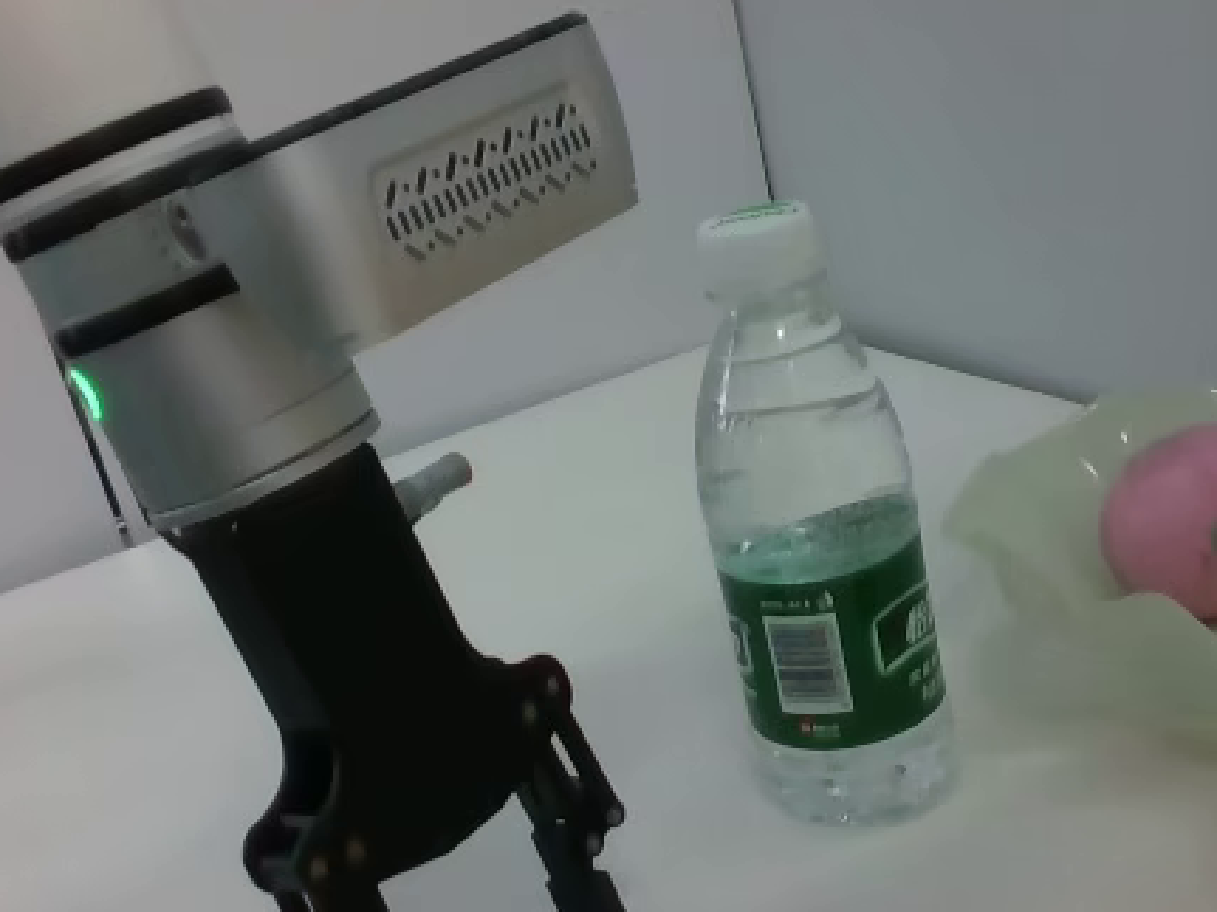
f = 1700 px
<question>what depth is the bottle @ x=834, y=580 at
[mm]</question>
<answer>The depth is 467 millimeters.</answer>
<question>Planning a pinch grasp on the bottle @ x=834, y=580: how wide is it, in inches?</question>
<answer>I'd put it at 2.3 inches.</answer>
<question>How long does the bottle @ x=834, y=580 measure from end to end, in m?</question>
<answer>That's around 0.178 meters.</answer>
